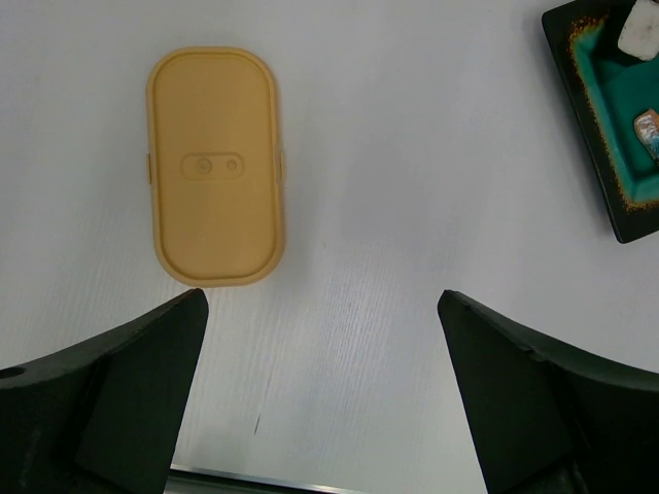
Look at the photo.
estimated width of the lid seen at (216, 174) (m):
0.10
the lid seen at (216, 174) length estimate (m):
0.19
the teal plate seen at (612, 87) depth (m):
0.34
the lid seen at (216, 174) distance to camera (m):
0.31
